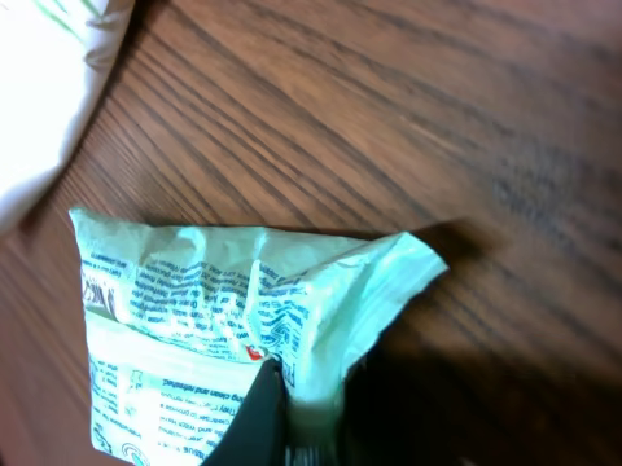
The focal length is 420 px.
Looking through the camera, point (123, 25) is about 5.0 inches away.
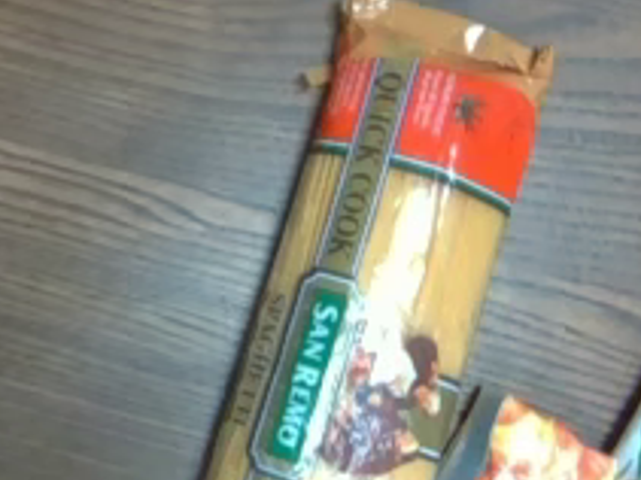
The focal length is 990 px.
Looking through the camera, point (618, 150) is about 17.9 inches away.
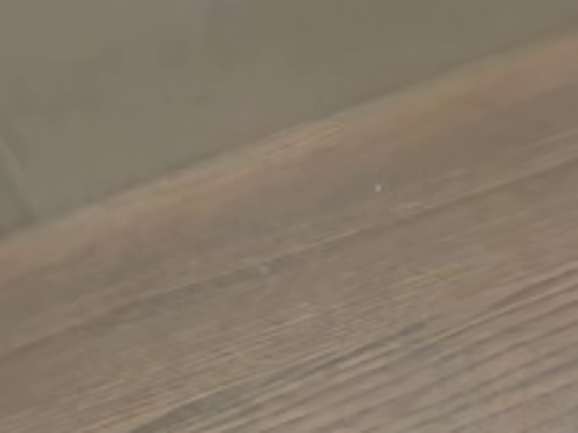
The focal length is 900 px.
Looking through the camera, point (90, 392) is about 18.0 inches away.
